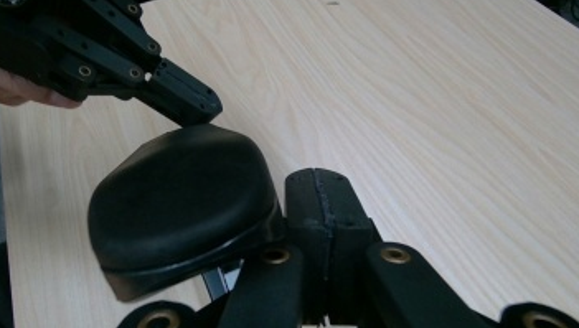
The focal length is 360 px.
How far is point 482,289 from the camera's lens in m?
0.252

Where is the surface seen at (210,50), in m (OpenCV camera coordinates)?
(-0.087, -0.124, 0.394)

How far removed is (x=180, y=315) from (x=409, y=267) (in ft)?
0.142

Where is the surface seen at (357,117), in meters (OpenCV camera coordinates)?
(0.063, -0.043, 0.340)

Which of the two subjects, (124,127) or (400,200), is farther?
(124,127)

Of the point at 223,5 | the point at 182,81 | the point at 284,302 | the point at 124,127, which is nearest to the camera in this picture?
the point at 284,302

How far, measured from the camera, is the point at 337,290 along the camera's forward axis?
0.082 meters

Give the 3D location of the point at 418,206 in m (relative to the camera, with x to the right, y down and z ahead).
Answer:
(0.103, 0.034, 0.288)

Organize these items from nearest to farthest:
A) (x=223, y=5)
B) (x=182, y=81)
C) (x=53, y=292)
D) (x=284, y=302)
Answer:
(x=284, y=302)
(x=182, y=81)
(x=53, y=292)
(x=223, y=5)

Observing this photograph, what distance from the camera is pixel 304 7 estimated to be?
1.436 ft

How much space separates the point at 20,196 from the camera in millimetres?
292

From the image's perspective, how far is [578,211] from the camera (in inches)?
11.27

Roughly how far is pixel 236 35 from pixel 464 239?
31.1 cm

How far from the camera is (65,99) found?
176 mm

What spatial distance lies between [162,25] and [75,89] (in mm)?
285

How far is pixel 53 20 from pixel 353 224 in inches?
6.34

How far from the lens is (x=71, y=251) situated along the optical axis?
26.6cm

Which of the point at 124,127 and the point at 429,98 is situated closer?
the point at 124,127

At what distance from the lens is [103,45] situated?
178 millimetres

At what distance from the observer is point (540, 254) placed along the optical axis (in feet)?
0.872

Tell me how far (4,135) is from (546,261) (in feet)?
1.543

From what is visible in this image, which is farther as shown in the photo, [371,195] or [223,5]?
[223,5]
